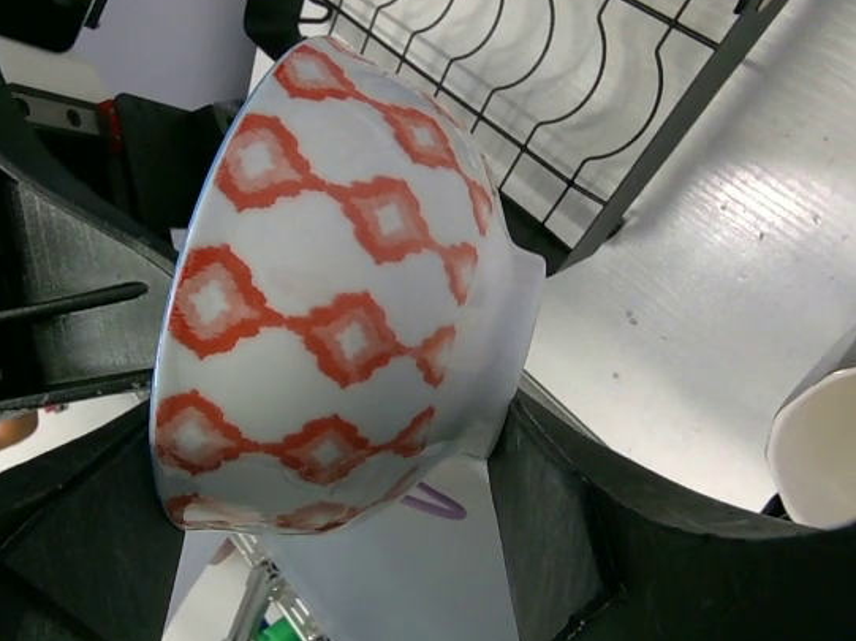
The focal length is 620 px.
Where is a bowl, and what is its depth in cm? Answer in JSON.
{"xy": [350, 318], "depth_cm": 9.6}
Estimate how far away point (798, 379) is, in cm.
31.5
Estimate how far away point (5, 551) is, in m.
0.067
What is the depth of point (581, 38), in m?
0.332
